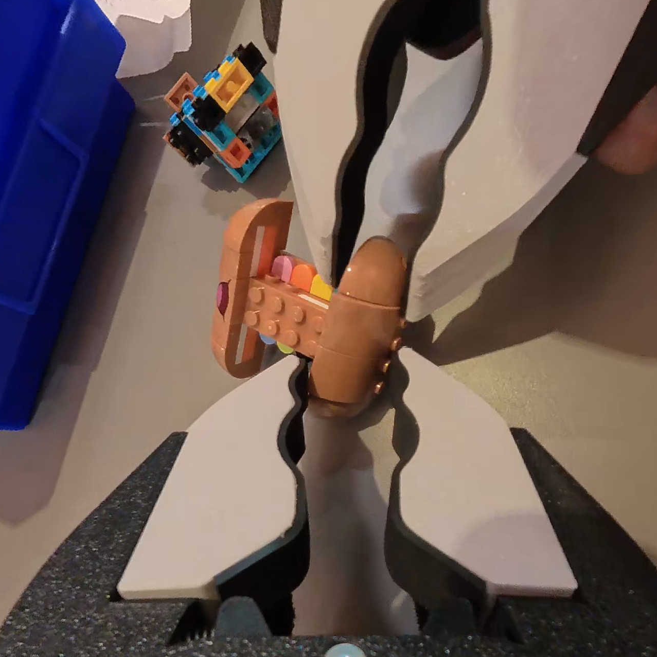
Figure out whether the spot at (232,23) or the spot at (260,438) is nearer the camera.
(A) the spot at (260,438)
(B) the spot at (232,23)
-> A
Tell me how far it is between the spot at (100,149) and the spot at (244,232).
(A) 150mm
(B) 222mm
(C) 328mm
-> A
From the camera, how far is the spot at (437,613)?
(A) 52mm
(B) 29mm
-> A
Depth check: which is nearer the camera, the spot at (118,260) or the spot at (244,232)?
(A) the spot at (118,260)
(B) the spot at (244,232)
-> B
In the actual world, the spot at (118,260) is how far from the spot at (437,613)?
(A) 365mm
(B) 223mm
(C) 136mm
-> B
